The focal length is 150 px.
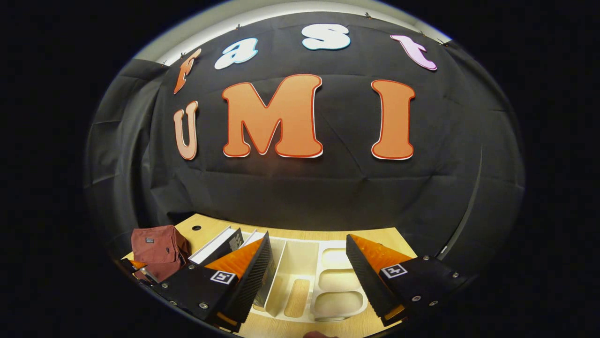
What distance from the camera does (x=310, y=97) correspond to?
0.398 metres

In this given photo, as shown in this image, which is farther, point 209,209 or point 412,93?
point 209,209

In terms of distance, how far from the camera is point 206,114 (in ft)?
1.567

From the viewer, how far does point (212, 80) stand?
44.3 cm

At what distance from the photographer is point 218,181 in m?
0.573

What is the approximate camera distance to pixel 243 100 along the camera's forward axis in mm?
435

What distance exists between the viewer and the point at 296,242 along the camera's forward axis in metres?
0.316

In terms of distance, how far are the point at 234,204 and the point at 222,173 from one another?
0.561ft

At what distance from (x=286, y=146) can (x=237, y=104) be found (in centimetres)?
25.3

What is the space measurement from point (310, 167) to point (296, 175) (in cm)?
5.6

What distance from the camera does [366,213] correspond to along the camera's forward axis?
20.95 inches

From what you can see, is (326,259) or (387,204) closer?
(326,259)

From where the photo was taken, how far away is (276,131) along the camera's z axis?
0.446m

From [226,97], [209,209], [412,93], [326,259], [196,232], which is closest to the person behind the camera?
[326,259]

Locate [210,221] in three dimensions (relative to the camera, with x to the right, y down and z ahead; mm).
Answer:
(-484, 298, 664)

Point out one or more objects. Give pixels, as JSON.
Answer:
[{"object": "bookshelf", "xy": [323, 286]}]

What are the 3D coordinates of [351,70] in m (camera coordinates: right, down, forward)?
(0.166, -0.379, 0.359)

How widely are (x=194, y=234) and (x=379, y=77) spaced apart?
1.048 m
